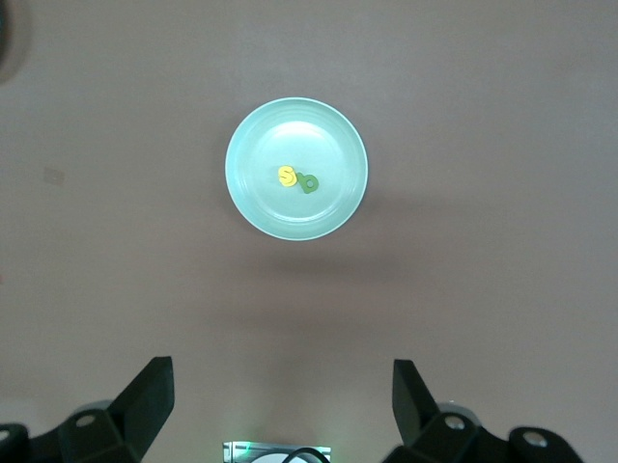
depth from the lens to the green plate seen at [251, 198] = 54.9 centimetres
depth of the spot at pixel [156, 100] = 52.3 centimetres
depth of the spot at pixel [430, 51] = 49.7 centimetres
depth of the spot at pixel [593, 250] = 56.4 centimetres
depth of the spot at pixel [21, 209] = 57.1 centimetres
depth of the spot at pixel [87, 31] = 50.2 centimetres
